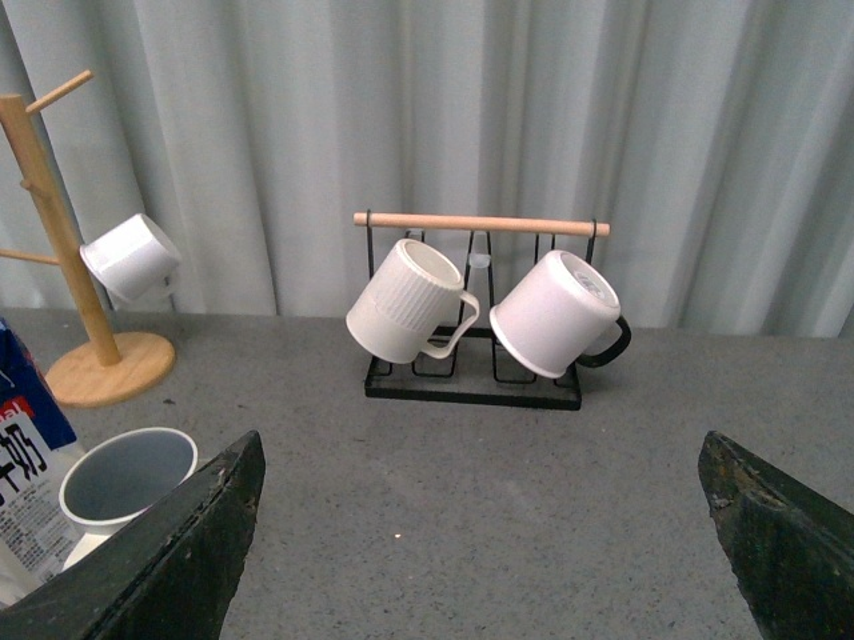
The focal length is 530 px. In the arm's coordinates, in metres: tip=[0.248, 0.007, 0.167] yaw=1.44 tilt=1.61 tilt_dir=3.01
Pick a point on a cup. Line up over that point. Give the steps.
Cup: pixel (128, 478)
Where the gripper would land: below the picture
Gap right in the picture ~ -0.224 m
Gap up in the picture ~ 0.197 m
Picture right, in the arm's axes = (cos(yaw), sin(yaw)) = (cos(1.44), sin(1.44)) = (0.130, 0.991)
Picture up, in the arm's axes = (-sin(yaw), cos(yaw)) = (-0.991, 0.130)
Move = gap right * picture right + gap up * picture up = -0.224 * (0.130, 0.991) + 0.197 * (-0.991, 0.130) = (-0.224, -0.196) m
Target = tip + move = (0.248, 0.007) + (-0.224, -0.196) = (0.024, -0.189) m
Length of the move = sqrt((-0.224)**2 + (-0.196)**2) = 0.298 m
Lined up before moving (within 0.02 m)? 0.298 >= 0.02, so no
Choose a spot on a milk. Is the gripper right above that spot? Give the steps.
Milk: pixel (20, 495)
Where the gripper would land: below the picture
Gap right in the picture ~ -0.255 m
Gap up in the picture ~ 0.149 m
Picture right, in the arm's axes = (cos(yaw), sin(yaw)) = (cos(1.44), sin(1.44)) = (0.130, 0.991)
Picture up, in the arm's axes = (-sin(yaw), cos(yaw)) = (-0.991, 0.130)
Move = gap right * picture right + gap up * picture up = -0.255 * (0.130, 0.991) + 0.149 * (-0.991, 0.130) = (-0.181, -0.233) m
Target = tip + move = (0.248, 0.007) + (-0.181, -0.233) = (0.067, -0.226) m
Length of the move = sqrt((-0.181)**2 + (-0.233)**2) = 0.295 m
Lined up (within 0.02 m)? 0.295 >= 0.02, so no
